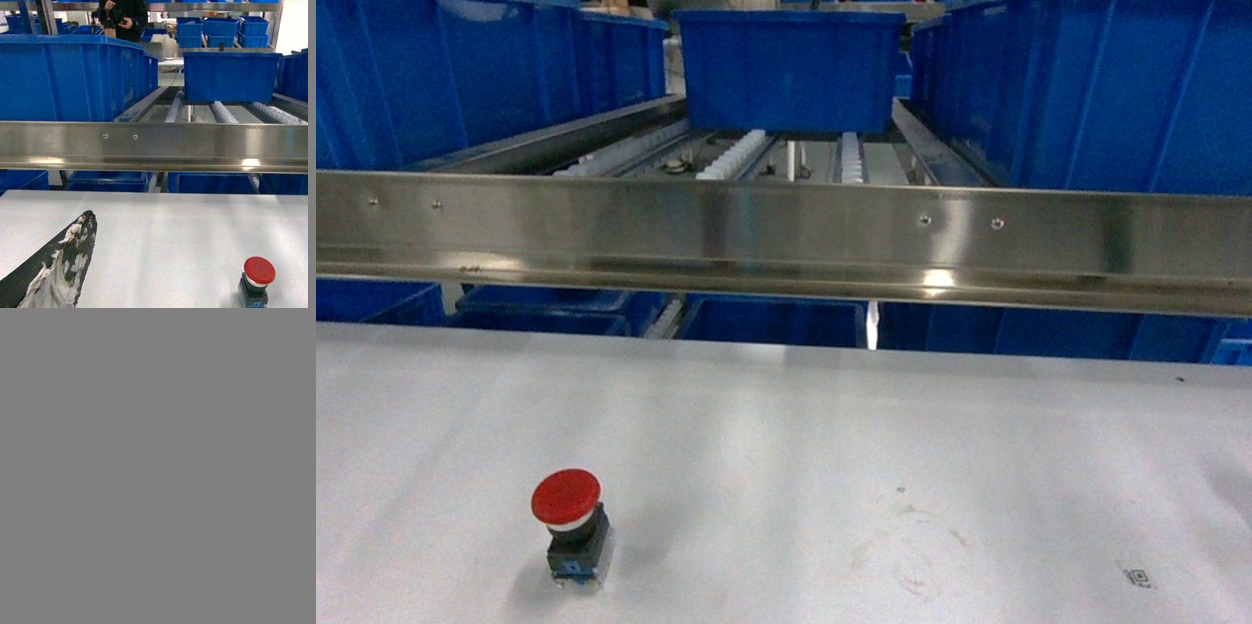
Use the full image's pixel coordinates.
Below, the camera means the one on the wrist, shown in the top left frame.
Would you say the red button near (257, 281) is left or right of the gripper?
right
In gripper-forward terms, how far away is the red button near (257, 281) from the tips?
116 mm
